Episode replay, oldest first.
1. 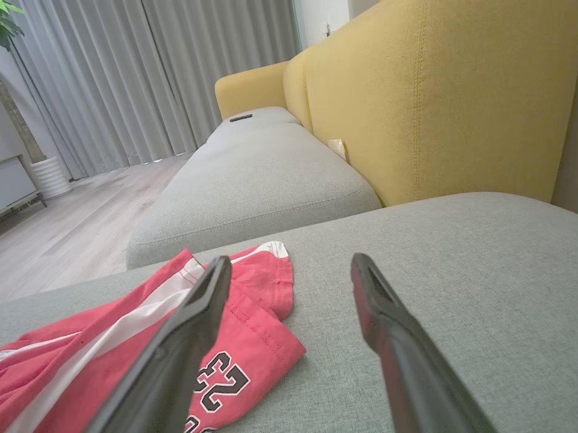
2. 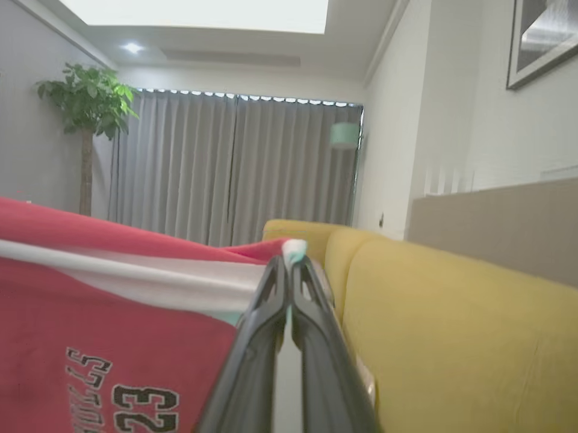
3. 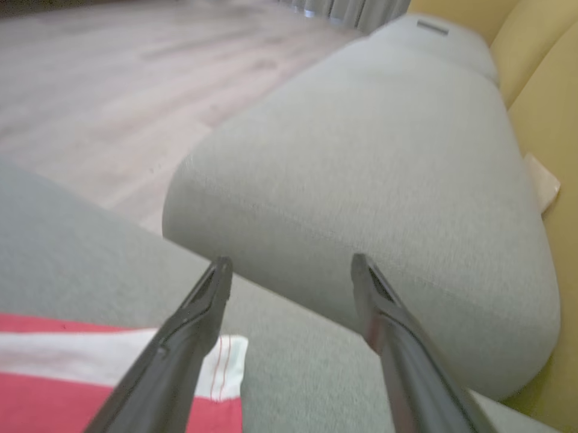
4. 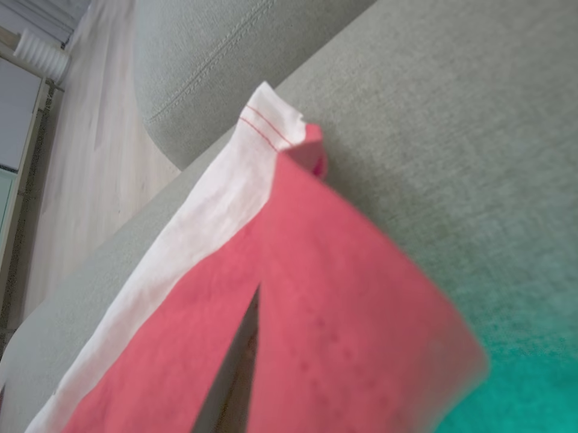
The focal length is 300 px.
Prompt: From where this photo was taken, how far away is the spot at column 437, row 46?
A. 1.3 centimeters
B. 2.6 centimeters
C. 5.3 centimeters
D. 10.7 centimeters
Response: D

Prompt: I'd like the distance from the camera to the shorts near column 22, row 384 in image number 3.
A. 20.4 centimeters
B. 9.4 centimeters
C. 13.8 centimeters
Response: C

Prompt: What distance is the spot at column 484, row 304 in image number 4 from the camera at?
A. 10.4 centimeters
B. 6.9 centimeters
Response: B

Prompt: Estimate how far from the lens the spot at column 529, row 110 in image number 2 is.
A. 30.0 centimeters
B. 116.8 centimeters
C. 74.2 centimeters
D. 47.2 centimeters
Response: B

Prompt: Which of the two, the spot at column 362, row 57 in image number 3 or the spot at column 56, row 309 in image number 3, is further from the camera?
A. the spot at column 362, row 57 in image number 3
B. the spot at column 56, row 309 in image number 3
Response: A

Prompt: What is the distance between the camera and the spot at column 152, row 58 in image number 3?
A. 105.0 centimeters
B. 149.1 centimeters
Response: B

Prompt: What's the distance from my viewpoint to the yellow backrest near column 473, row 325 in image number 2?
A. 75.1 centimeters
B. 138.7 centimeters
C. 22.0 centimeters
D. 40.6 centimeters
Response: D

